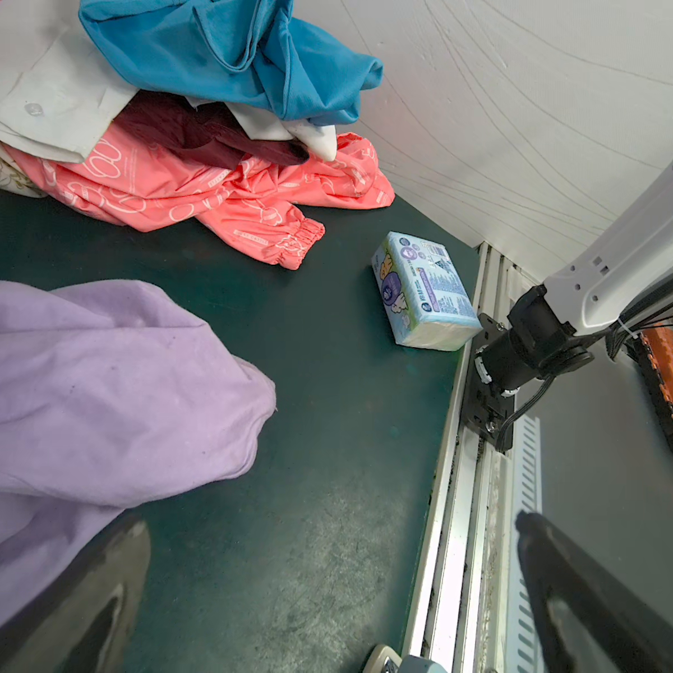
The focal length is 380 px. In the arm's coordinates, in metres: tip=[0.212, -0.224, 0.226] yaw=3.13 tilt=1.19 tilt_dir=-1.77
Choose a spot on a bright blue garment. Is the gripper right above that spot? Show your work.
Bright blue garment: at (225, 50)
Where the gripper would land: (193, 617)
Offset right in the image ≈ -0.079 m, ignoring height (the point only appears right of the landing spot because of the viewpoint)
Offset up in the image ≈ 0.374 m
Image right, in the arm's axes = (cos(yaw), sin(yaw)) = (cos(3.13), sin(3.13)) = (-1.000, 0.012)
Image up, in the arm's axes = (-sin(yaw), cos(yaw)) = (-0.012, -1.000)
Move = offset right * image right + offset up * image up = -0.079 * (-1.000, 0.012) + 0.374 * (-0.012, -1.000) = (0.075, -0.375) m
Target = tip + move = (0.212, -0.224) + (0.075, -0.375) = (0.287, -0.599) m
Length of the move = sqrt(0.075^2 + (-0.375)^2) = 0.382 m
Lined up (within 0.02 m)? 0.382 >= 0.02, so no
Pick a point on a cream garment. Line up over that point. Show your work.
Cream garment: at (38, 87)
Where the gripper would land: (193, 617)
Offset right in the image ≈ -0.205 m
Offset up in the image ≈ 0.312 m
Image right, in the arm's axes = (cos(yaw), sin(yaw)) = (cos(3.13), sin(3.13)) = (-1.000, 0.012)
Image up, in the arm's axes = (-sin(yaw), cos(yaw)) = (-0.012, -1.000)
Move = offset right * image right + offset up * image up = -0.205 * (-1.000, 0.012) + 0.312 * (-0.012, -1.000) = (0.201, -0.314) m
Target = tip + move = (0.212, -0.224) + (0.201, -0.314) = (0.413, -0.538) m
Length of the move = sqrt(0.201^2 + (-0.314)^2) = 0.373 m
Lined up before moving (within 0.02 m)? 0.373 >= 0.02, so no
